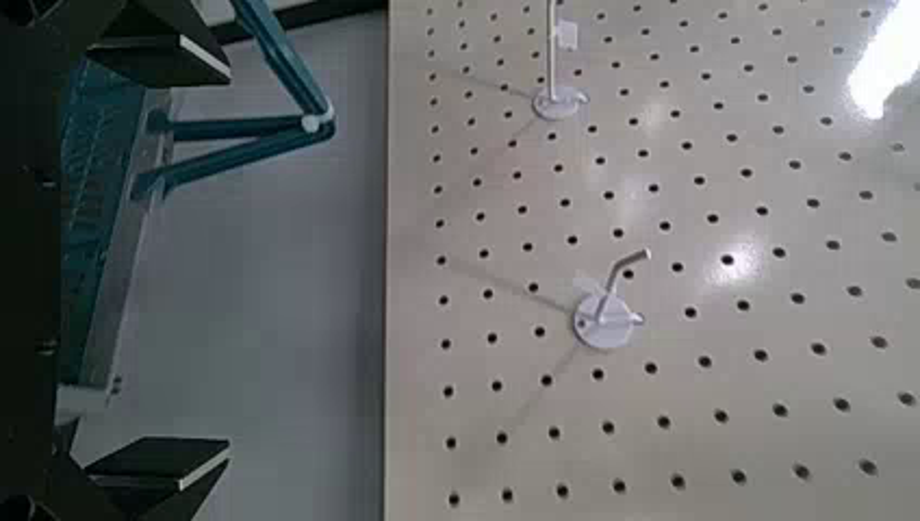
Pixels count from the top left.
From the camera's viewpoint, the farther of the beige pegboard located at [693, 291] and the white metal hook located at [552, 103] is the white metal hook.
